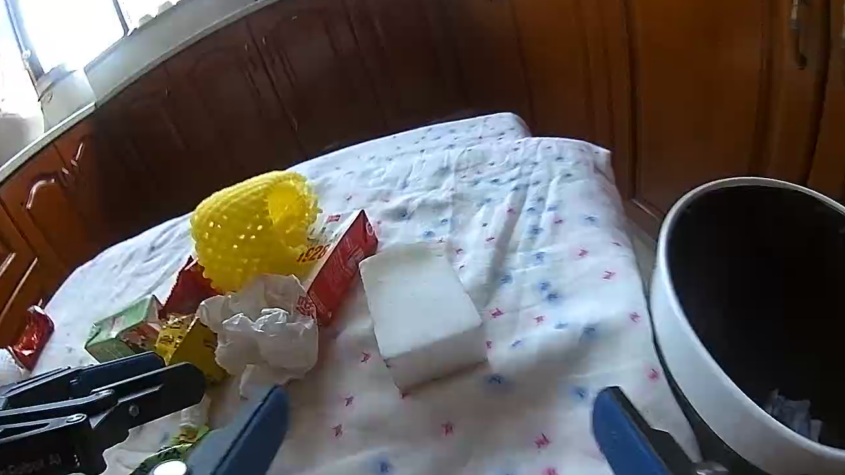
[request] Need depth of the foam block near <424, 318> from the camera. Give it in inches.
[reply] approx. 7.3 in
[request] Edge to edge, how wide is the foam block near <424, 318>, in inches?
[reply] approx. 1.9 in
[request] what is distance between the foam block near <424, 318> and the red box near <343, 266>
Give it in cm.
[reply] approx. 9.5 cm
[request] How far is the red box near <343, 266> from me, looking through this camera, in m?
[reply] approx. 0.259 m
